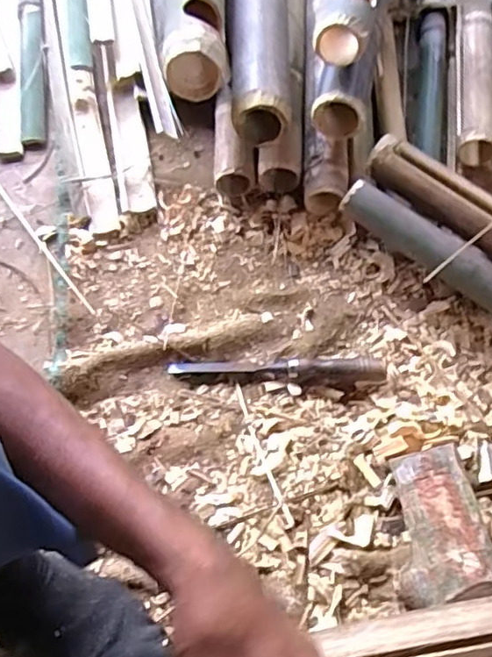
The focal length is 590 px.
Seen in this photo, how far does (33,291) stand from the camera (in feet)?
2.364

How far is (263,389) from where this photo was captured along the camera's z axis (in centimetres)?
67.1

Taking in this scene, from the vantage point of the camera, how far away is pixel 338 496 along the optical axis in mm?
623

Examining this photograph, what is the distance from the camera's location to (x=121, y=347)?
2.261 ft

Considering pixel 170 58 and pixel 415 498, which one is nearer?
pixel 415 498

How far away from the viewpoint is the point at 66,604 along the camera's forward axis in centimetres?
50.5

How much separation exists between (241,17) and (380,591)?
0.688 m

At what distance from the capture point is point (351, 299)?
719 millimetres

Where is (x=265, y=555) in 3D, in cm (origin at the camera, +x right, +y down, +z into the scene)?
(1.9, 23.3, 60.0)

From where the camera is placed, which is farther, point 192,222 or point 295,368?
point 192,222

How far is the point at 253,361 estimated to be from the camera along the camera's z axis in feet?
2.245

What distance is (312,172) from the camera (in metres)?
0.737

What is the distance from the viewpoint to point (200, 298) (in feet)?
2.364

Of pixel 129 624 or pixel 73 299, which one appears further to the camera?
pixel 73 299

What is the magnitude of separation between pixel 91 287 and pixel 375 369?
35.1cm

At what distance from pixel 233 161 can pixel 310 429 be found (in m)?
0.337

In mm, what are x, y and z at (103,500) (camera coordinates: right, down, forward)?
(-83, 100, 338)

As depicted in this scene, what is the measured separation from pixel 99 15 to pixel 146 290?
16.35 inches

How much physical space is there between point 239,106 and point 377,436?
15.63 inches

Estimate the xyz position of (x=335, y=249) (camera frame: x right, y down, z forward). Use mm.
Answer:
(112, -98, 746)

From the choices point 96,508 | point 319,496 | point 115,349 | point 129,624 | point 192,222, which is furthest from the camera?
point 192,222

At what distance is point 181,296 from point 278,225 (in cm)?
15.4

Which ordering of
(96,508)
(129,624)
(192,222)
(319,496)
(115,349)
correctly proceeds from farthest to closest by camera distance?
(192,222), (115,349), (319,496), (129,624), (96,508)
